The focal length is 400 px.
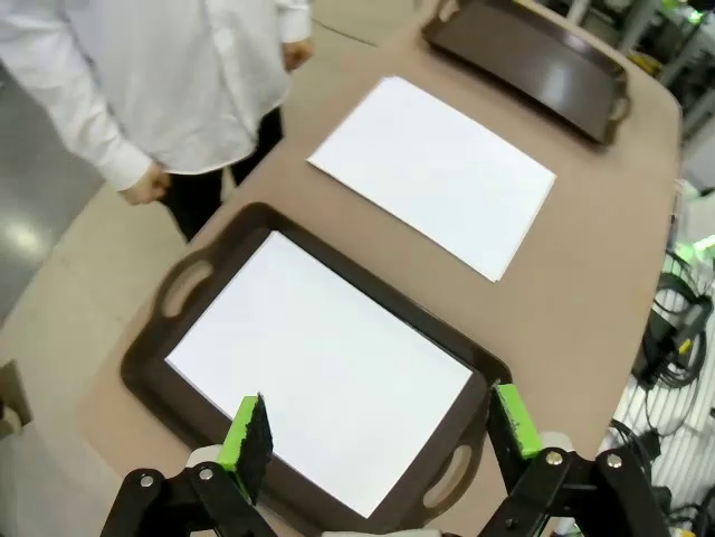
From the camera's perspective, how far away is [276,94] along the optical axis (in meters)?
0.65

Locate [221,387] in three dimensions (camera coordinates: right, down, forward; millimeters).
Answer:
(-164, 116, 439)

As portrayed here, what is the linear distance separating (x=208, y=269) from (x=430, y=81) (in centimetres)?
45.5

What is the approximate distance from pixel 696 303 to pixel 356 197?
0.72 metres

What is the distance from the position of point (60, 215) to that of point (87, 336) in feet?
1.84

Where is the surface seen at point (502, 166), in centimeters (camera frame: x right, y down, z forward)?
(20.7, -18.0, 55.5)

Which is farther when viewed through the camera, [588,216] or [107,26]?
[588,216]

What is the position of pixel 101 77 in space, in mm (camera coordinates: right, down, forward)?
(-361, -289, 419)

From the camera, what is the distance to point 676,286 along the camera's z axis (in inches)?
26.43

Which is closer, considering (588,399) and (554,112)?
(588,399)

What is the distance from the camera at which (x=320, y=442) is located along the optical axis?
1.407 feet

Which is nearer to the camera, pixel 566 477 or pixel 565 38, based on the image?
pixel 566 477

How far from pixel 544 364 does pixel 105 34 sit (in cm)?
70.8

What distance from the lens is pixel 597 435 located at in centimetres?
44.4

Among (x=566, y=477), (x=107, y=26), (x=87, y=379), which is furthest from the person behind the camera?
(x=87, y=379)

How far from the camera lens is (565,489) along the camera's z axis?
0.281 ft

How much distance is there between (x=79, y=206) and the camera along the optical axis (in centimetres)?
135.5

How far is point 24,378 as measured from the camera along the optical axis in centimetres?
114.3

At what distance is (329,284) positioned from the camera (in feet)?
1.58

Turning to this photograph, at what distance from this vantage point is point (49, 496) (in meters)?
1.03

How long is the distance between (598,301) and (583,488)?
0.50 metres

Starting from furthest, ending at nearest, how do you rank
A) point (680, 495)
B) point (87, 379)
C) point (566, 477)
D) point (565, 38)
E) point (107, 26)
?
point (87, 379) > point (565, 38) > point (680, 495) > point (107, 26) > point (566, 477)

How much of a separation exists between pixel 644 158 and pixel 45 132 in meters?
2.36
